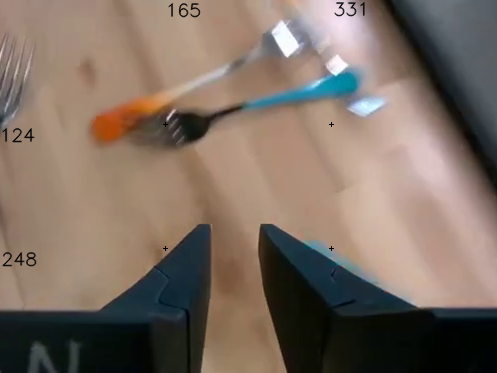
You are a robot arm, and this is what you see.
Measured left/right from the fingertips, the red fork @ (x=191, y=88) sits 0.026 m to the left.
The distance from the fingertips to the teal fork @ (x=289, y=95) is 0.187 m.
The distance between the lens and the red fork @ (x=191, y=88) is 0.259 m.
